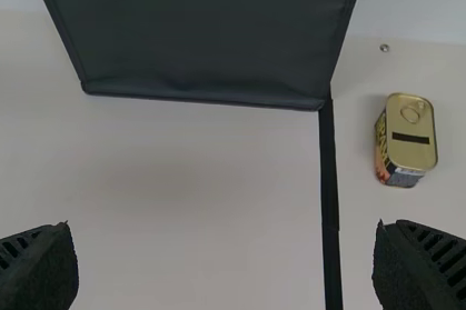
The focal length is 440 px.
With the can at [405, 135] as the goal, is the required motion of the black strip at [328, 168] to the left or to the right in the image? Right.
Is the can at [405, 135] wider than a width of 3.3 cm? Yes or no? Yes.
